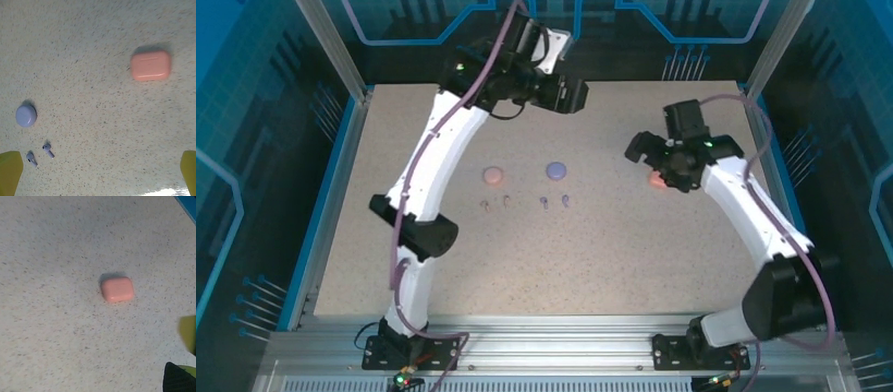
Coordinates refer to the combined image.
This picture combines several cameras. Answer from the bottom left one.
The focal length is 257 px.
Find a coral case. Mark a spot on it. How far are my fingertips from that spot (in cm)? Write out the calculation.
Where the fingertips would meet: at (73, 377), depth ≈ 9.3 cm
Coral case: at (116, 289), depth ≈ 45.9 cm
Ahead = object depth - fingertip depth = 45.9 - 9.3 = 36.6 cm
Right of the fingertips ≈ 8.3 cm
Down from the fingertips ≈ -2.4 cm
Distance = √(ahead² + right² + down²) = √(36.6² + 8.3² + (-2.4)²) = 37.6 cm
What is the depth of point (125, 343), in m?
0.456
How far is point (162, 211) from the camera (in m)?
0.578
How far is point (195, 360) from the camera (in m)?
0.485
